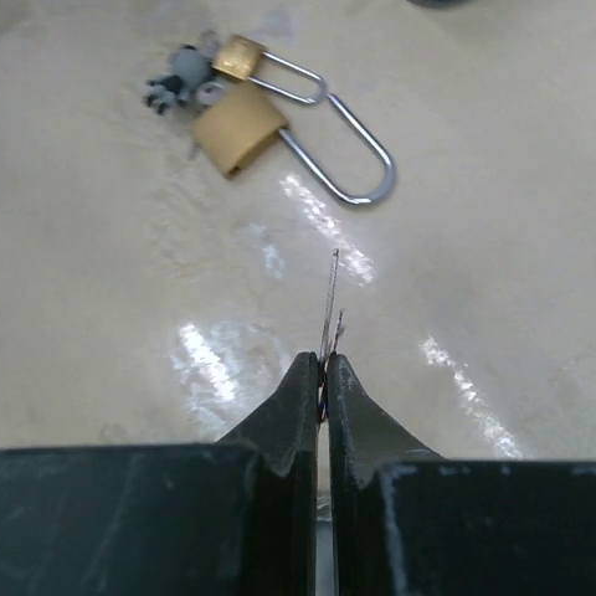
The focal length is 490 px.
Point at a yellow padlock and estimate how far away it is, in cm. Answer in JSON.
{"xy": [235, 130], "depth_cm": 32.6}
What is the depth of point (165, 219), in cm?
34.2
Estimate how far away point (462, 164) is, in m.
0.31
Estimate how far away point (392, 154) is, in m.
0.32
